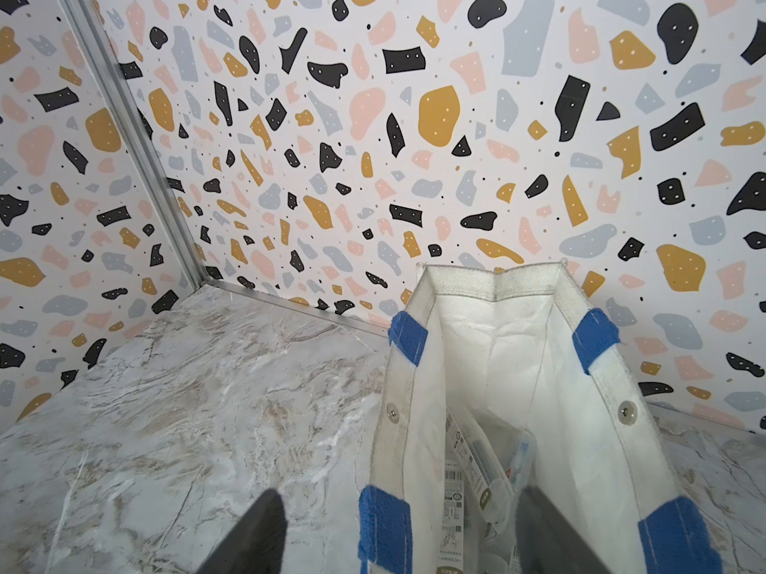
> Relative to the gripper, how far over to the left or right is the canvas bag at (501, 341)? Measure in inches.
right by 4.0 inches
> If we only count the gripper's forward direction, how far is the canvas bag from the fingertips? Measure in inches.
about 10.5 inches
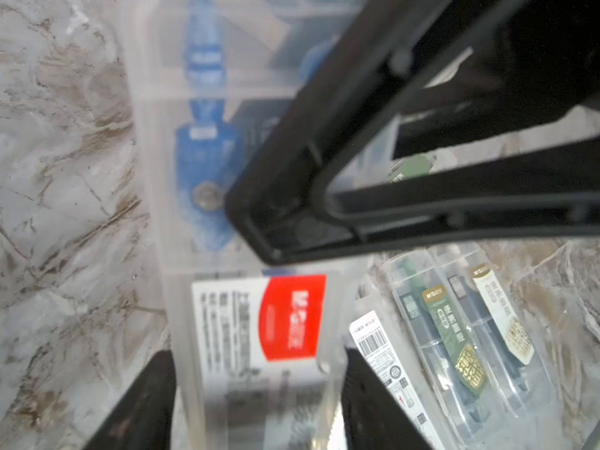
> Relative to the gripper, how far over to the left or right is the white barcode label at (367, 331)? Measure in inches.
right by 3.1 inches
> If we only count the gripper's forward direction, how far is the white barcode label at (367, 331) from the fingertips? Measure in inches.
about 4.2 inches
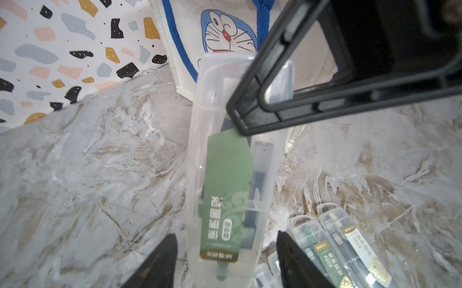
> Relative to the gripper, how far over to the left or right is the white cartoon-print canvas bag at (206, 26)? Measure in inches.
left by 1.2 inches
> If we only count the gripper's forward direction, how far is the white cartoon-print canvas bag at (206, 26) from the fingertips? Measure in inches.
about 8.6 inches
